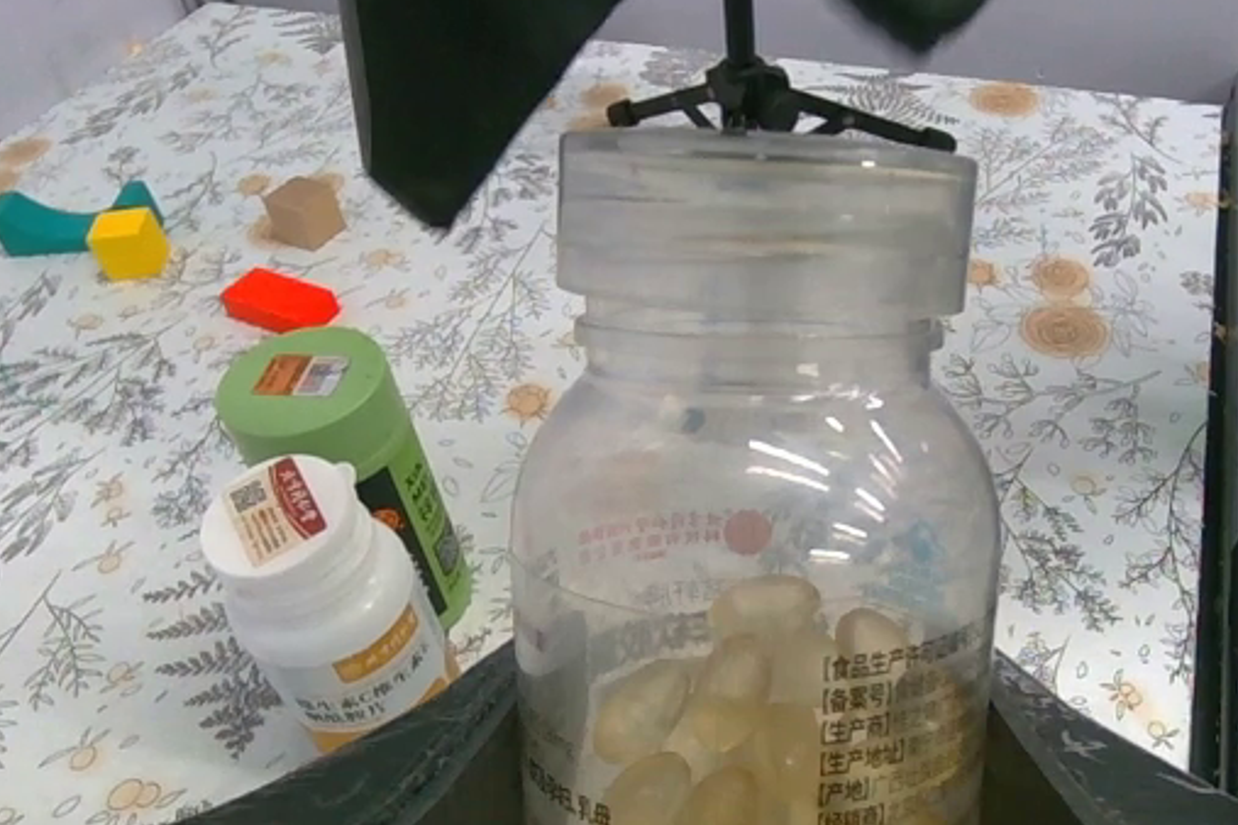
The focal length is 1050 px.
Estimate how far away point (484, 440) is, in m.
0.440
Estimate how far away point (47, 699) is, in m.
0.362
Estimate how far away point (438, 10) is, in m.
0.134
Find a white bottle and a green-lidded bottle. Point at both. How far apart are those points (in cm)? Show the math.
White bottle: pixel (333, 623), depth ~ 27.4 cm
Green-lidded bottle: pixel (306, 396), depth ~ 30.2 cm
Difference across the image ~ 6.6 cm
Depth difference = 30.2 - 27.4 = 2.8 cm
Total distance = sqrt(difference across the image**2 + depth difference**2) = sqrt(6.6**2 + 2.8**2) = 7.2 cm
